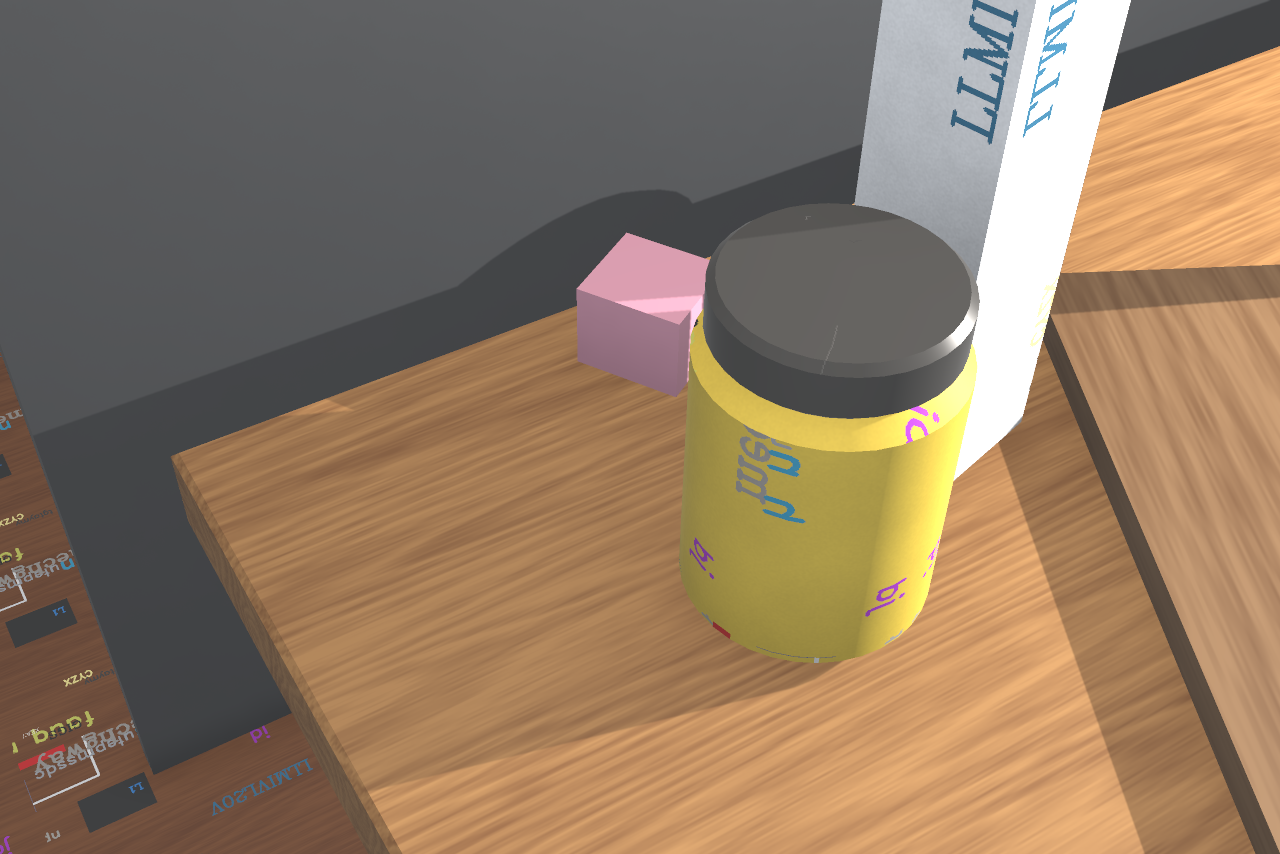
which farther the jar near (824,428) vs the block near (641,313): block
the surface at (809,569) depth (inches): 13.4
the surface at (1013,228)/the surface at (164,277) farther from lens: surface at (164,277)
the surface at (735,43) camera distance (inches): 36.4
the surface at (857,575) camera distance (inches): 13.5
the surface at (1028,199) distance to camera (inches): 14.0
the surface at (757,633) distance from lens (inches): 14.2
